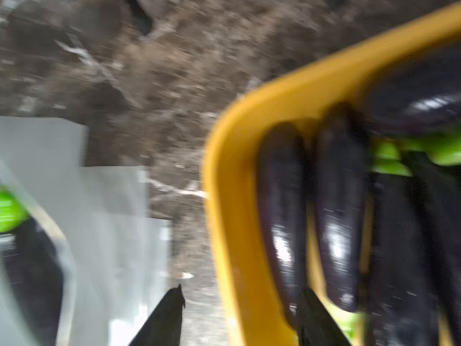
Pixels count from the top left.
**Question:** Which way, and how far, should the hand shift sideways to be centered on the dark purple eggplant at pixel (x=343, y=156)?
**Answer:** 6.8 cm right

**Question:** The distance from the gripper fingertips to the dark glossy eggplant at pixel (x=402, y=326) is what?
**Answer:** roughly 12.1 cm

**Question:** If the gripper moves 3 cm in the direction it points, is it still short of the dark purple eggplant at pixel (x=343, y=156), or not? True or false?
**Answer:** true

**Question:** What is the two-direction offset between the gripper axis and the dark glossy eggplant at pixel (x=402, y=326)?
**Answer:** 10.1 cm right; 6.0 cm down

